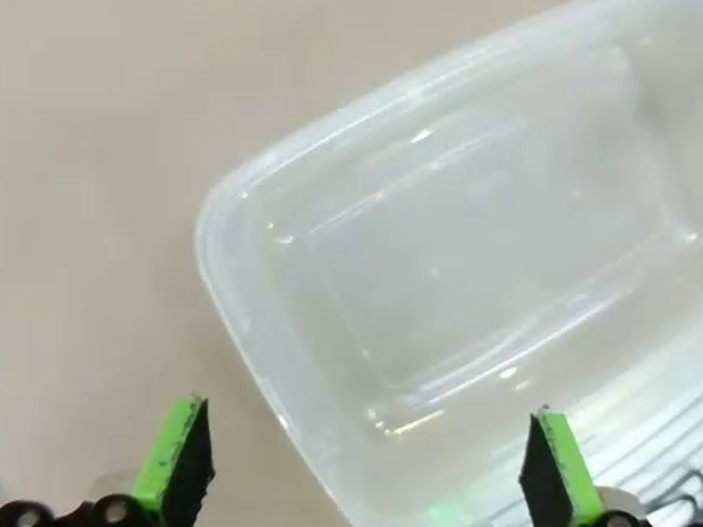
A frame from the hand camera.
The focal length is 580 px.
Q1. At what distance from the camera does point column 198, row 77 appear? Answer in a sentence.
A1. The camera is separated from point column 198, row 77 by 34.1 cm.

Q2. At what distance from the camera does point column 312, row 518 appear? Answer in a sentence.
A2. The camera is separated from point column 312, row 518 by 37.7 cm.

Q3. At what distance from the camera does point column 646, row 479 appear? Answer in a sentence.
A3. The camera is separated from point column 646, row 479 by 56.1 cm.

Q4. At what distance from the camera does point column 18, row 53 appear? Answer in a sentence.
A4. The camera is separated from point column 18, row 53 by 32.5 cm.

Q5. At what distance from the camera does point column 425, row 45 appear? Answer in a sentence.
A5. The camera is separated from point column 425, row 45 by 35.3 cm.

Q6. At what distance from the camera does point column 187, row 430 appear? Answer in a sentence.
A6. The camera is separated from point column 187, row 430 by 12.6 cm.

